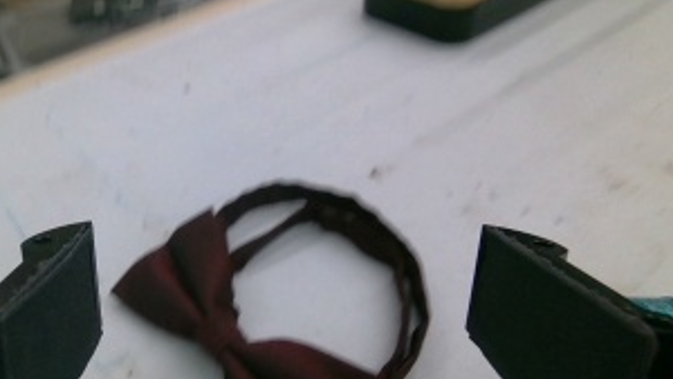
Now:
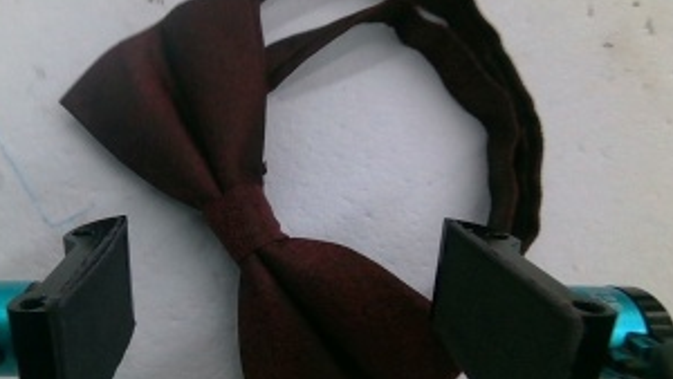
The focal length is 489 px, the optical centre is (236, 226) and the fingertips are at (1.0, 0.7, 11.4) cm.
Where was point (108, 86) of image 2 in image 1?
[138, 276]
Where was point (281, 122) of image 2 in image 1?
[250, 287]
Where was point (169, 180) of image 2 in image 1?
[173, 319]
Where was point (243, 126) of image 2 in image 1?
[216, 279]
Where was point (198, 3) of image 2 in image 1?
[186, 224]
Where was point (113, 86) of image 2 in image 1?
[141, 276]
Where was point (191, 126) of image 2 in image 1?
[186, 287]
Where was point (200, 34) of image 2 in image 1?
[188, 238]
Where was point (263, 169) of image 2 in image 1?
[235, 308]
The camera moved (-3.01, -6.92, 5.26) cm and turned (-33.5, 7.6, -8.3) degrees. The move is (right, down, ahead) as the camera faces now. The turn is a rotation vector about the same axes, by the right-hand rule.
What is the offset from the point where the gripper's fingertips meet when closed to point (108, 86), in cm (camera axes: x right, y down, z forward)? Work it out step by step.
Same point in image 1: (138, 276)
Lens distortion: small
Without the rotation = (138, 276) rotated by (33.5, -7.6, 8.3) degrees = (64, -58)
Shift in y = -58 - 86 = -144 px
Pixels from centre = -58 - 226 = -284 px
Depth = (focal length × move down - pixels from centre × move ahead) / shift = (489 × (-6.92) - (-284) × 5.26) / (-144) = (-3383.88 - (-1493.84)) / (-144) = -1890.04 / (-144) = 13.1 cm
Right of the camera = (x - centre x) × depth / focal length = (108 - 236) × 13.1 / 489 = -3.4 cm
Down from the camera = (y - centre y) × depth / focal length = (86 - 226) × 13.1 / 489 = -3.8 cm
From the fingertips = (right, down, depth) - fingertips = (-3.4, -3.8, 13.1) - (1.0, 0.7, 11.4) = (-4.4, -4.5, 1.7) cm
Between the fingers? no
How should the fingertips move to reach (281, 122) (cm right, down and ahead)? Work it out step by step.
Same point in image 1: (250, 287)
Lens distortion: small
Without the rotation = (250, 287) rotated by (33.5, -7.6, 8.3) degrees = (194, -20)
Shift in y = -20 - 122 = -142 px
Pixels from centre = -20 - 226 = -246 px
Depth = (focal length × move down - pixels from centre × move ahead) / shift = (489 × (-6.92) - (-246) × 5.26) / (-142) = (-3383.88 - (-1293.96)) / (-142) = -2089.92 / (-142) = 14.7 cm
Right of the camera = (x - centre x) × depth / focal length = (281 - 236) × 14.7 / 489 = 1.4 cm
Down from the camera = (y - centre y) × depth / focal length = (122 - 226) × 14.7 / 489 = -3.1 cm
From the fingertips = (right, down, depth) - fingertips = (1.4, -3.1, 14.7) - (1.0, 0.7, 11.4) = (0.4, -3.8, 3.3) cm
Between the fingers? no
